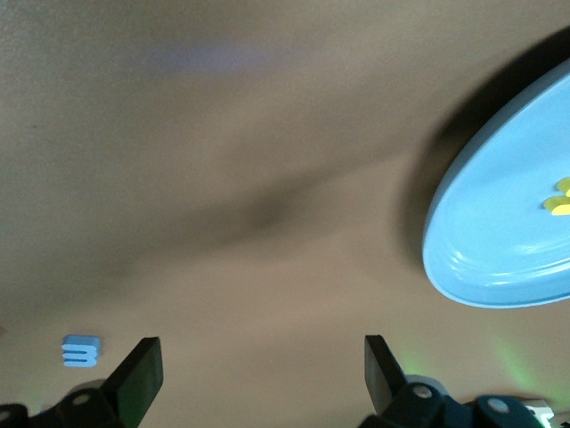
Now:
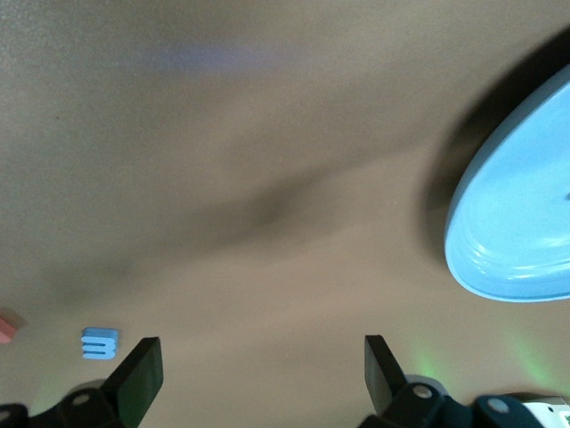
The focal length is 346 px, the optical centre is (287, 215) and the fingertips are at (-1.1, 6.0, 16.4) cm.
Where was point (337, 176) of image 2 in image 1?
[329, 181]
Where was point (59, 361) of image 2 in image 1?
[39, 369]
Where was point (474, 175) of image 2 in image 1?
[449, 185]
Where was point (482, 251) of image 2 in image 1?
[460, 258]
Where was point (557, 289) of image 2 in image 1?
[533, 295]
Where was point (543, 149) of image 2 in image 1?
[518, 159]
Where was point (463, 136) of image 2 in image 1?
[439, 147]
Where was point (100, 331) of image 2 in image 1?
[82, 338]
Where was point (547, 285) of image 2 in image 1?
[523, 291]
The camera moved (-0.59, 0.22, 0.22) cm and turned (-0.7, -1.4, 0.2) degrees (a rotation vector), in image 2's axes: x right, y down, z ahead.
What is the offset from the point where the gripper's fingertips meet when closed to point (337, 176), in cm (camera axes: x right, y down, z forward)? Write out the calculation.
Same point in image 1: (329, 181)
Lens distortion: small
Corrected for the turn = (329, 181) rotated by (0.7, 1.4, -0.2) degrees = (338, 176)
Parallax in x = 338 − 337 = 1 px, too small to triangulate
Estimated depth ≈ 18.3 cm
Right of the camera = (x − centre x) × depth / focal length = (337 − 287) × 18.3 / 346 = 2.6 cm
Down from the camera = (y − centre y) × depth / focal length = (176 − 215) × 18.3 / 346 = -2.1 cm
From the fingertips = (right, down, depth) − fingertips = (2.6, -2.1, 18.3) − (-1.1, 6.0, 16.4) = (3.7, -8.1, 1.9) cm
Would the fingertips close on that exact spot? no
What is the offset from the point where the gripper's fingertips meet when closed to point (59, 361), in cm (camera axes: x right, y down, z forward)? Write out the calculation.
Same point in image 1: (39, 369)
Lens distortion: small
Corrected for the turn = (39, 369) rotated by (0.7, 1.4, -0.2) degrees = (53, 362)
Parallax in x = 53 − 59 = -6 px, too small to triangulate
Estimated depth ≈ 29.2 cm
Right of the camera ≈ -19.5 cm
Down from the camera ≈ 12.5 cm
From the fingertips = (right, down, depth) − fingertips = (-19.5, 12.5, 29.2) − (-1.1, 6.0, 16.4) = (-18.4, 6.5, 12.8) cm
Would the fingertips close on that exact spot? no
